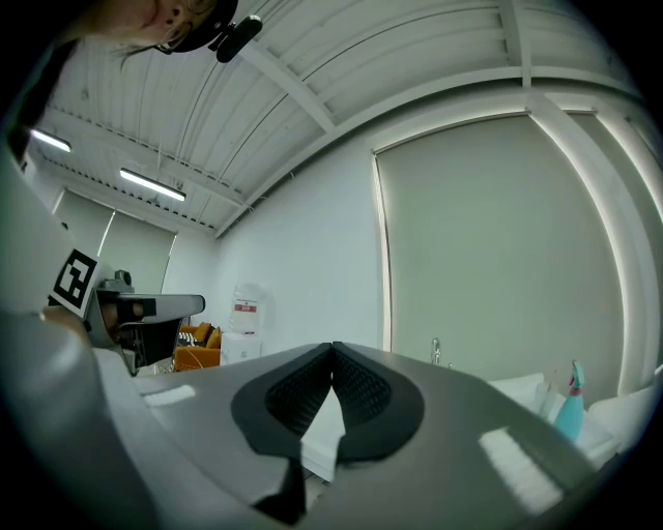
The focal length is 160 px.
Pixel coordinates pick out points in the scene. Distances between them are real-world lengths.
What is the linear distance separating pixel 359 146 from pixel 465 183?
0.942 m

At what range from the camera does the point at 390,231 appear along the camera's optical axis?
1.011 metres

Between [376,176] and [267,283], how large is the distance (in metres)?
1.374

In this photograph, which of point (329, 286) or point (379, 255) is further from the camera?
point (329, 286)

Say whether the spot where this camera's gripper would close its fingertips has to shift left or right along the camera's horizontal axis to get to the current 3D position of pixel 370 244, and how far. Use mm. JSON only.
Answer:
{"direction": "right", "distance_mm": 223}

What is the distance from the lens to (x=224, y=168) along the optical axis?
5.696 feet

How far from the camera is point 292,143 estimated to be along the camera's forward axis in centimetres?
149.4

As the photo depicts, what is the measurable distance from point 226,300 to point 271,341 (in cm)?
148.6

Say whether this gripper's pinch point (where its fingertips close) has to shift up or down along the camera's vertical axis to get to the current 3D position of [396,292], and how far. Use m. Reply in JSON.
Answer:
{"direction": "down", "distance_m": 0.116}

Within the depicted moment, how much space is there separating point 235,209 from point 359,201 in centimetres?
276.5

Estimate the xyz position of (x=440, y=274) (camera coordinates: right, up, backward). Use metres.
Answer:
(0.586, -0.059, -0.754)

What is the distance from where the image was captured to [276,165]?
5.843ft

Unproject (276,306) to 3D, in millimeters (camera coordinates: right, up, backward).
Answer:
(-497, -372, -1281)

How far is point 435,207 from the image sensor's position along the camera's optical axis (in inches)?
33.60

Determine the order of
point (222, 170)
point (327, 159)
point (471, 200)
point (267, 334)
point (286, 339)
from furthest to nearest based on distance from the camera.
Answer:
1. point (222, 170)
2. point (327, 159)
3. point (267, 334)
4. point (286, 339)
5. point (471, 200)

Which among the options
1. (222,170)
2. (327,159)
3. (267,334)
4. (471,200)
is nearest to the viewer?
(471,200)

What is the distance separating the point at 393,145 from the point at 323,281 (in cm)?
133.5

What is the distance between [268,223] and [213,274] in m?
2.493

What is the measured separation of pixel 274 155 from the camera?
64.69 inches

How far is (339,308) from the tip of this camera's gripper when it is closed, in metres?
0.827

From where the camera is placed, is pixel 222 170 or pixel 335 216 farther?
pixel 222 170

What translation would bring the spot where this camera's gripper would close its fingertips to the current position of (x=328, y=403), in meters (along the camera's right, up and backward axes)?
(-0.016, -0.647, -0.523)

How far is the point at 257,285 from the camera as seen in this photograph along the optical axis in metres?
1.378

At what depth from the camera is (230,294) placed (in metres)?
2.066

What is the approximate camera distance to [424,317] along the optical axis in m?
0.750

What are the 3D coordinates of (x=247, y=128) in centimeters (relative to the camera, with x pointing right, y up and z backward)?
(-94.5, 148.3, -125.7)
